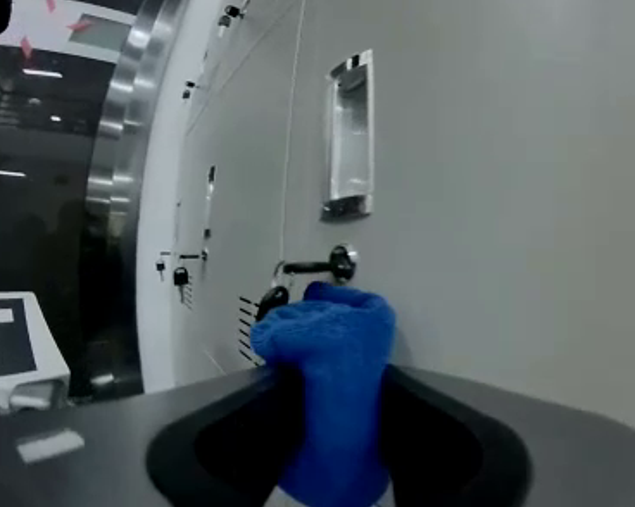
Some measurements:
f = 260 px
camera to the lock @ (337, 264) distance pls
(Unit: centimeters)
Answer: ~14.6 centimeters.
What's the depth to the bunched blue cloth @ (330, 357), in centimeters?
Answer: ~9.0 centimeters.
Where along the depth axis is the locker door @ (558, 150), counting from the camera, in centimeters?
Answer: ~6.9 centimeters.
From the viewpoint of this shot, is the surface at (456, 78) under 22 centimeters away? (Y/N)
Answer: Y.
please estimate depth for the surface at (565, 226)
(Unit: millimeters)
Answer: ~68 millimeters.
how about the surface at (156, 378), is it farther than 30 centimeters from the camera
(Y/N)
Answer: Y.
